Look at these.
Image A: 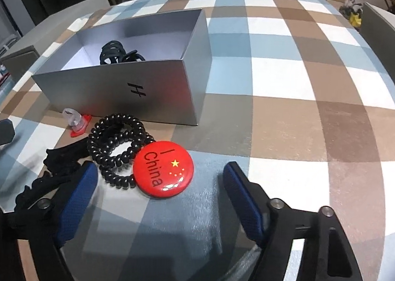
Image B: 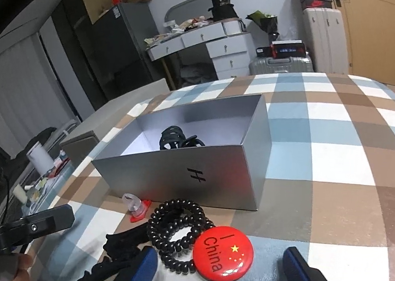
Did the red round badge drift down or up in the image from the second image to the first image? up
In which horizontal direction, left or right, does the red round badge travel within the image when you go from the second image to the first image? left
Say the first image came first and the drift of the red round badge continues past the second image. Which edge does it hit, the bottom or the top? the bottom
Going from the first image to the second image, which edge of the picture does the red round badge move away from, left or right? left
